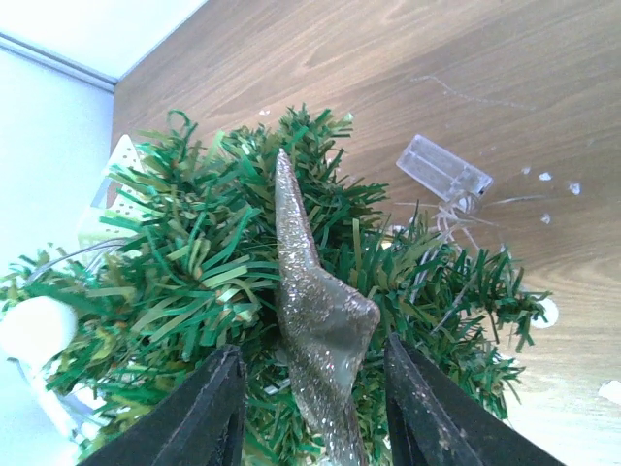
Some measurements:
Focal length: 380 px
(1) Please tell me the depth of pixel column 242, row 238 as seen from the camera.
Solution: The distance from the camera to pixel column 242, row 238 is 4.6 inches.
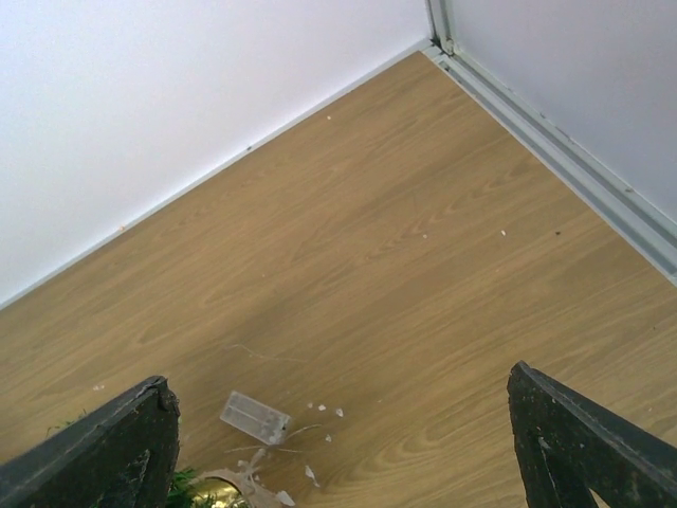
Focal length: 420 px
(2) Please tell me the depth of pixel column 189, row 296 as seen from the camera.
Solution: The distance from the camera to pixel column 189, row 296 is 22.7 inches.
